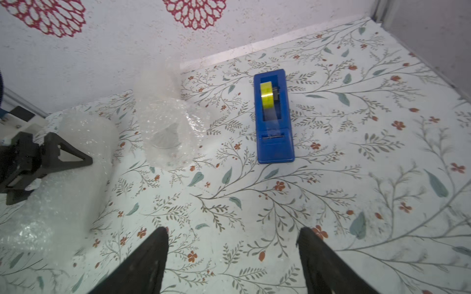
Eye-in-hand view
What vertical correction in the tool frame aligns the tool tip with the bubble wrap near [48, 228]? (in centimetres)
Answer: 14.4 down
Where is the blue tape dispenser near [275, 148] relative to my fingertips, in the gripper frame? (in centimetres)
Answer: 6.2 right, then 3.0 down, then 16.0 forward
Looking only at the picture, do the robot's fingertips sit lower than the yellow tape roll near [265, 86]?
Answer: Yes
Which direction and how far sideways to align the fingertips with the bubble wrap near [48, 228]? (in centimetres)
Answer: 30.0 left
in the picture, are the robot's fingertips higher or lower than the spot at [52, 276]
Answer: Higher
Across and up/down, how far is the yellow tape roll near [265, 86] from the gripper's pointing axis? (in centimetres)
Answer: 5.1 right, then 4.6 up
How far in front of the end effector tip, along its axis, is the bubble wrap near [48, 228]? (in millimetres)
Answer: 115
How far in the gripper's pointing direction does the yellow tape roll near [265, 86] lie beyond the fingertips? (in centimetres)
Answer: 22.1
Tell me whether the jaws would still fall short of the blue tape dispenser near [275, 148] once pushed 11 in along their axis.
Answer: No
